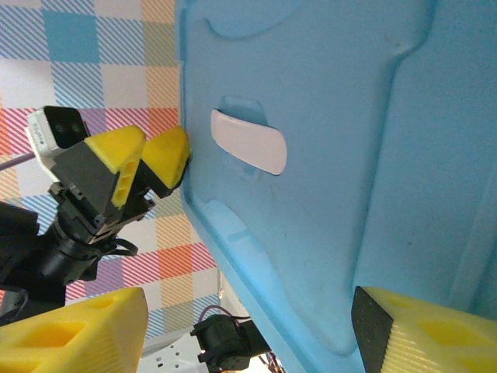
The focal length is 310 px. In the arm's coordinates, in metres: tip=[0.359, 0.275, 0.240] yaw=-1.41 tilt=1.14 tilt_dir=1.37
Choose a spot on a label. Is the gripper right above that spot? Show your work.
Label: pixel (248, 141)
Where the gripper would land: (372, 271)
Error right in the image ≈ -0.088 m
Error up in the image ≈ 0.051 m
Image right, in the arm's axes = (cos(yaw), sin(yaw)) = (cos(-1.41), sin(-1.41)) = (0.160, -0.987)
Image up, in the arm's axes = (-sin(yaw), cos(yaw)) = (0.987, 0.160)
Move = error right * image right + error up * image up = -0.088 * (0.160, -0.987) + 0.051 * (0.987, 0.160) = (0.036, 0.095) m
New position = tip + move = (0.359, 0.275) + (0.036, 0.095) = (0.395, 0.370) m
Length of the move = sqrt(0.036^2 + 0.095^2) = 0.102 m
Lined up (within 0.02 m)? 0.102 >= 0.02, so no
